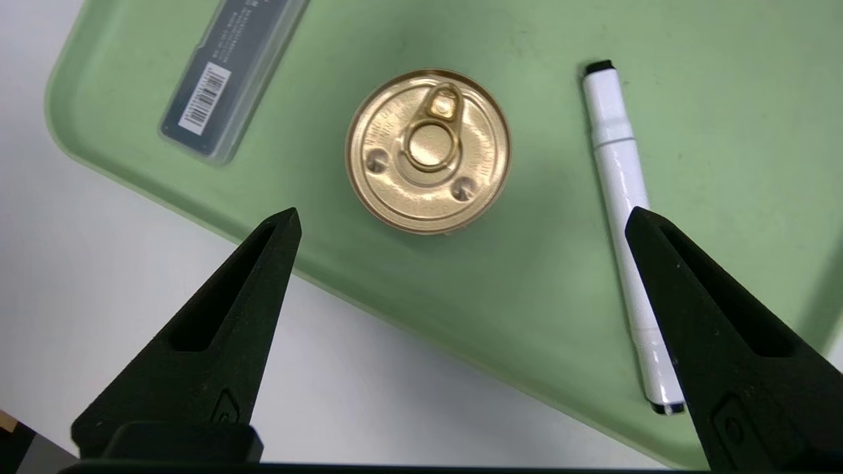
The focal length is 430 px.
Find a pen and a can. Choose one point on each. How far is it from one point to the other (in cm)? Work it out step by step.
Pen: pixel (622, 191), depth ≈ 18.2 cm
Can: pixel (428, 150), depth ≈ 16.9 cm
Gap across the image ≈ 8.4 cm
Depth gap = 18.2 - 16.9 = 1.3 cm
Total distance = sqrt(gap across the image^2 + depth gap^2) = sqrt(8.4^2 + 1.3^2) = 8.5 cm
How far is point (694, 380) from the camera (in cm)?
8.3
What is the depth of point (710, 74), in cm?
19.0
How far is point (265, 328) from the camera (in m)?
0.10
